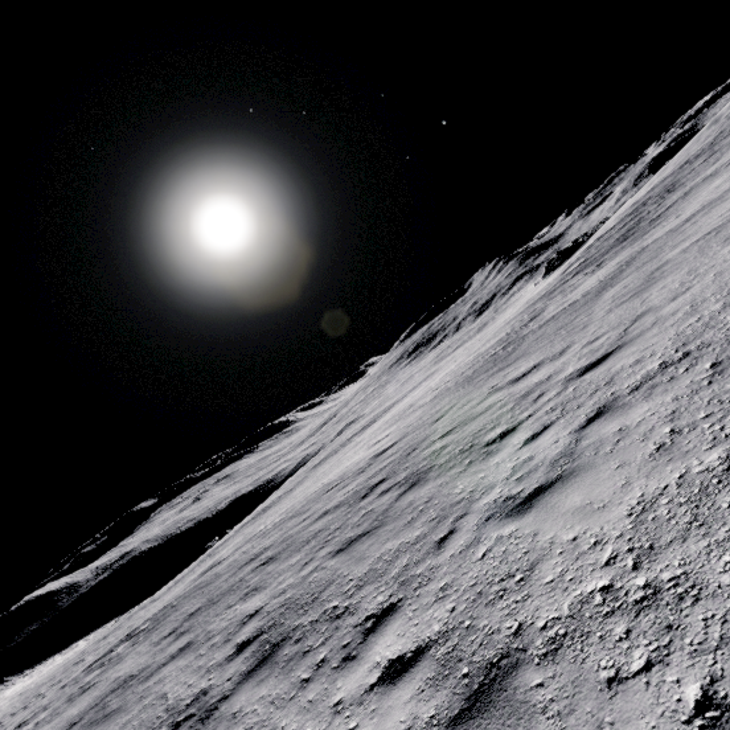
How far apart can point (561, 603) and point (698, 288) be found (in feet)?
23.6

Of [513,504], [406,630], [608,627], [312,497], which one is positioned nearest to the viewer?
[608,627]

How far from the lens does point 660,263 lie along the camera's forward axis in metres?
12.0

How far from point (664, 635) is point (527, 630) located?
41.5 inches

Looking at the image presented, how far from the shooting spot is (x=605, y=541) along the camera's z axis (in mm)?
3672

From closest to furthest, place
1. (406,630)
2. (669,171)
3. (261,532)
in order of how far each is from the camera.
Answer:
(406,630) → (261,532) → (669,171)

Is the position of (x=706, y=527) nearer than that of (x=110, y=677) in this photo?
Yes

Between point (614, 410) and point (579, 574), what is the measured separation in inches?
118

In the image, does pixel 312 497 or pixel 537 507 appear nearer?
pixel 537 507

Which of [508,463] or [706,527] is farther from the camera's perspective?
[508,463]

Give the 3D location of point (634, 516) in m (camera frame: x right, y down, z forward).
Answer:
(2.32, 1.30, 3.70)

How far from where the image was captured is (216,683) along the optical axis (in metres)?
6.48

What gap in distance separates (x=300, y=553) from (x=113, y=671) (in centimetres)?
605

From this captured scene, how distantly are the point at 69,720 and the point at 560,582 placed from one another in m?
11.6

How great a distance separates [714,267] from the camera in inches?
325

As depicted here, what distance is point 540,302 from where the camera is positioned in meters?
24.0

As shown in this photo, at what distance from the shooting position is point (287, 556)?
407 inches

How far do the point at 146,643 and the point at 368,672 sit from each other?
1006 cm

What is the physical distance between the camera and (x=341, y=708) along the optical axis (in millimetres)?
4147

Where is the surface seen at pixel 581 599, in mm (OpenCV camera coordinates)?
(1654, 1791, 3299)

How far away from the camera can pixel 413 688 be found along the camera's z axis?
3.72m

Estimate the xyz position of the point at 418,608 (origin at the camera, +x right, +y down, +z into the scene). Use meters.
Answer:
(0.59, 2.68, 4.76)

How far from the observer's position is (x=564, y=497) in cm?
471
